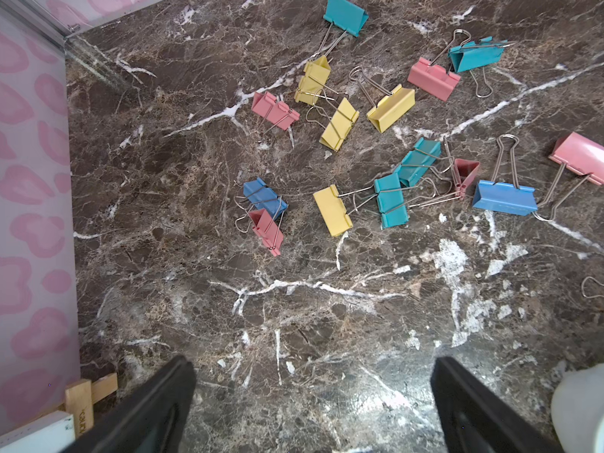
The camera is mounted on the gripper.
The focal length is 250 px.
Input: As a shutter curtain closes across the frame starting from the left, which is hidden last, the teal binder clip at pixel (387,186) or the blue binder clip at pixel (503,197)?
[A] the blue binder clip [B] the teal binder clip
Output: [A] the blue binder clip
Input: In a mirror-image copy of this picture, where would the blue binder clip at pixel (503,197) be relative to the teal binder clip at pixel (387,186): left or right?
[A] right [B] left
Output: [B] left
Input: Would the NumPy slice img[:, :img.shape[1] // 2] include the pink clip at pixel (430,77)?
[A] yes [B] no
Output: [B] no
